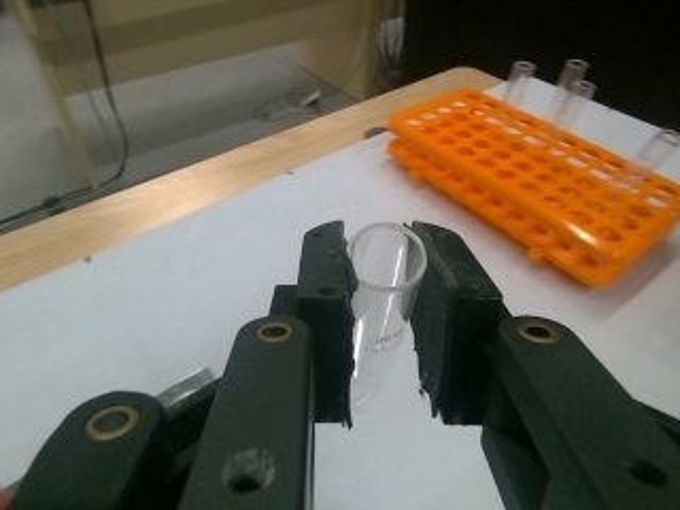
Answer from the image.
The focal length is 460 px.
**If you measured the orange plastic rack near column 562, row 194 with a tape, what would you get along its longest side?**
239 mm.

